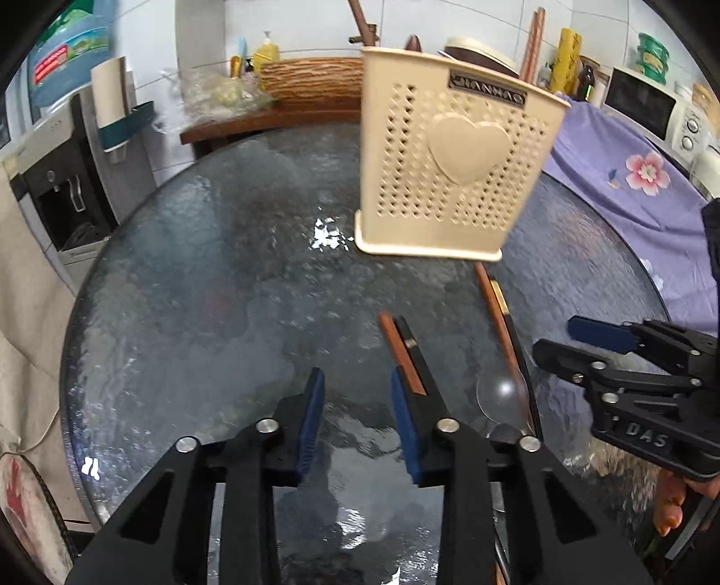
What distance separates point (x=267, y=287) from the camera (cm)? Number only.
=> 19.6
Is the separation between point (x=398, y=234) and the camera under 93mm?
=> no
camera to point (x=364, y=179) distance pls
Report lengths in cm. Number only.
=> 17.4
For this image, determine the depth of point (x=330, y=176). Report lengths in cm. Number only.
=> 31.5
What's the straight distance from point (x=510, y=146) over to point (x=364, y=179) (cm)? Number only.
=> 10.3
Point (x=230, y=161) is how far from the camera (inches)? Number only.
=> 13.8
